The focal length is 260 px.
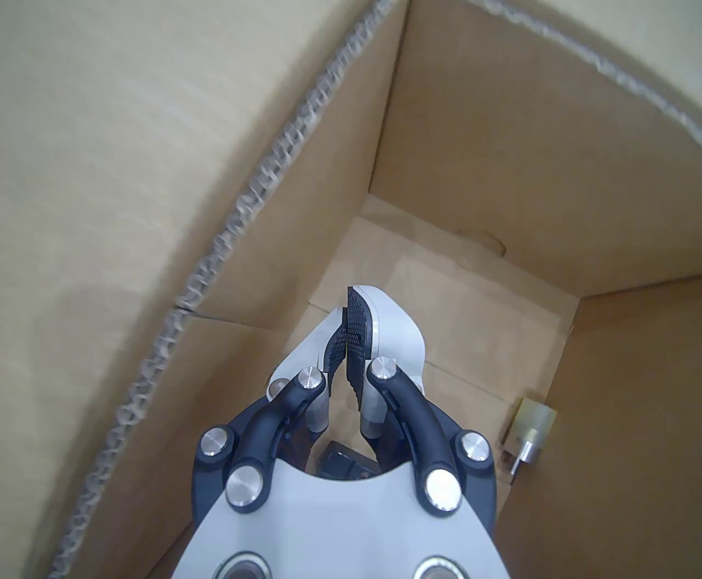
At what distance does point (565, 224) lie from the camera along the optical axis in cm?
16.4

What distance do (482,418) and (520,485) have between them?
56 millimetres

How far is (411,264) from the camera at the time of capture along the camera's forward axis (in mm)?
231

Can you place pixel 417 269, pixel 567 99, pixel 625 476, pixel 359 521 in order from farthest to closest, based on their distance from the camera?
pixel 417 269, pixel 625 476, pixel 567 99, pixel 359 521

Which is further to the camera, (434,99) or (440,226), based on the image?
(440,226)

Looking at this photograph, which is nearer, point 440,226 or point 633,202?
point 633,202

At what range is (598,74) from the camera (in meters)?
0.09

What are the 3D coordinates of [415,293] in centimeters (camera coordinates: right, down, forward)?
(5.8, 0.3, 22.8)

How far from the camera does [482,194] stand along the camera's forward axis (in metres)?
0.18

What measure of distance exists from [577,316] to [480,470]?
0.23 meters

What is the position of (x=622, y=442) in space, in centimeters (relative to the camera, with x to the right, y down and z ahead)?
(16.8, 9.1, 15.1)

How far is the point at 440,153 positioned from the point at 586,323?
0.19 m

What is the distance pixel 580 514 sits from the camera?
0.15 m

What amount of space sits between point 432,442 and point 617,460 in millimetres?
170

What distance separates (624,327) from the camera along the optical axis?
18.0 centimetres

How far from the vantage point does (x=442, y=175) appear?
0.581ft

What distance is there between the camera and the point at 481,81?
110 millimetres

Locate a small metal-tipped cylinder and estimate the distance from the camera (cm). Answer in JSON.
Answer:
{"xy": [527, 424], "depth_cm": 19.9}
